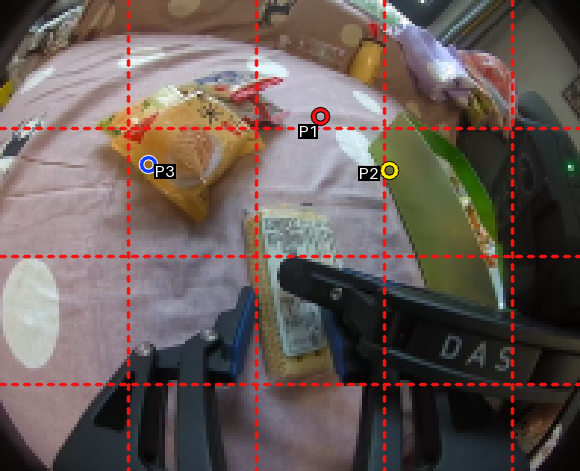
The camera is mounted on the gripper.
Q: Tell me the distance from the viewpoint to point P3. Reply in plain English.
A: It's about 0.110 metres away.
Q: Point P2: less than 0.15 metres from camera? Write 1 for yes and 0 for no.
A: 0
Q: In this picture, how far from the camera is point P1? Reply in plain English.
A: The camera is 0.248 metres from point P1.
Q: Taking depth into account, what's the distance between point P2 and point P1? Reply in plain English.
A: Somewhere around 0.107 metres.
